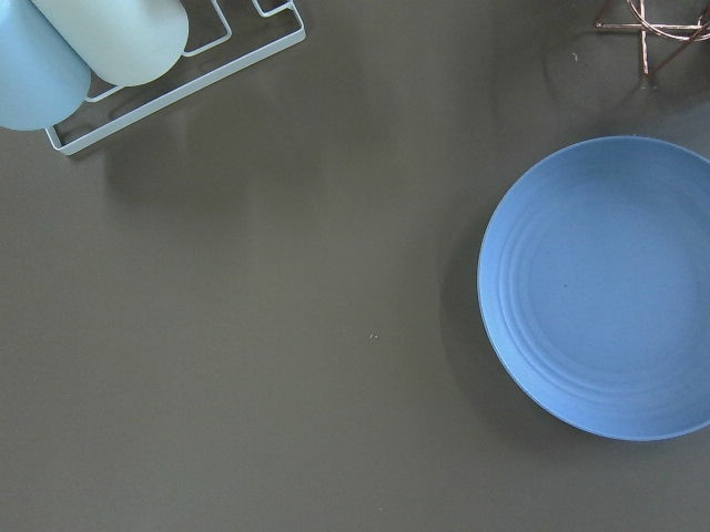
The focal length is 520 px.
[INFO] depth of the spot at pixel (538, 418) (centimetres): 39.8
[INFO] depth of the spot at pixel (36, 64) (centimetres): 31.6
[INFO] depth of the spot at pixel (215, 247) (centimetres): 42.3
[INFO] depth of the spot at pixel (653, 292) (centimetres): 40.4
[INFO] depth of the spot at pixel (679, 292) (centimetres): 40.4
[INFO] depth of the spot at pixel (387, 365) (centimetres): 40.7
